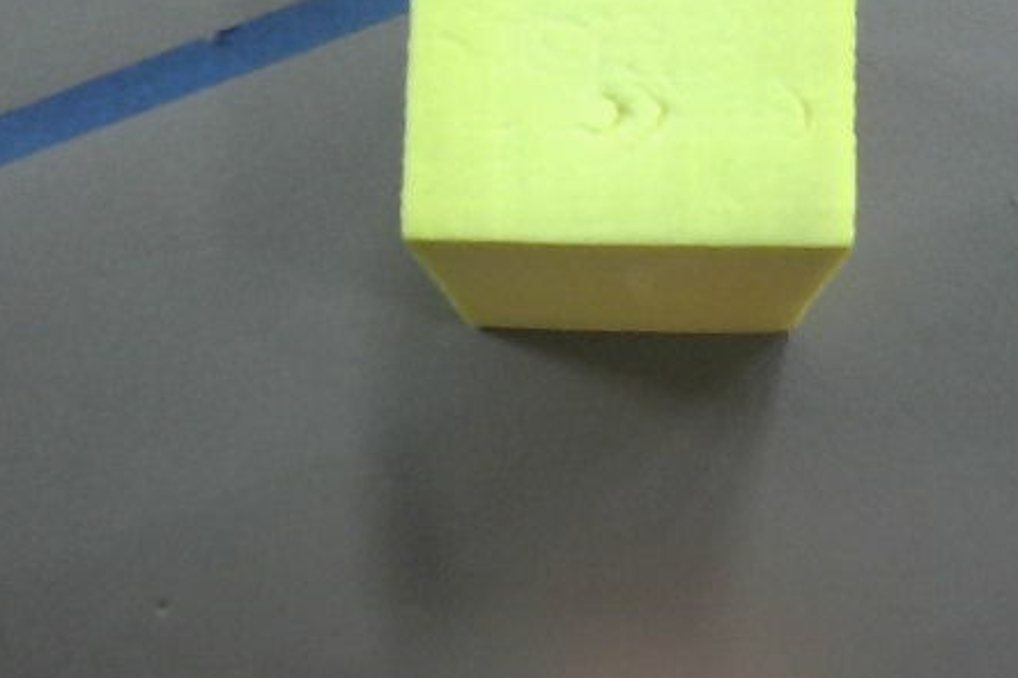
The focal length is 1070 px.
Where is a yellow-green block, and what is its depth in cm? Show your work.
Location: (630, 132)
Edge pixels: (408, 123), (854, 126)
Size in the image = √((854 - 408)² + (126 - 123)²) = 446 px
Real size ≈ 6.3 cm
Depth = focal length × real size / size in the image = 1070 × 6.3 / 446 = 15.1 cm
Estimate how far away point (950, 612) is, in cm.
21.1
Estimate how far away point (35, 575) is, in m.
0.213
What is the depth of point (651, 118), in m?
0.151
